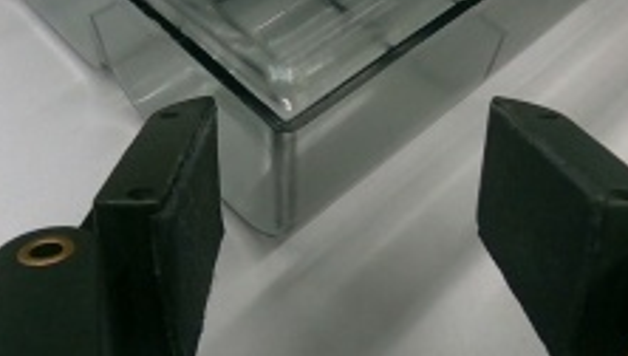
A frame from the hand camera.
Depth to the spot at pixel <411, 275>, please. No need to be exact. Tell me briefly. Close to 0.13 m.
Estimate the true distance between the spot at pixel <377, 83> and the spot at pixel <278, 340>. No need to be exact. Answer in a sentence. They're about 0.05 m apart.
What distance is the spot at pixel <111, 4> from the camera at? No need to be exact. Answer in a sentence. The spot at pixel <111, 4> sits about 0.11 m away.
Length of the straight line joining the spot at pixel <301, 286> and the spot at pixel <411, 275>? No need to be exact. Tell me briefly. About 0.02 m apart.
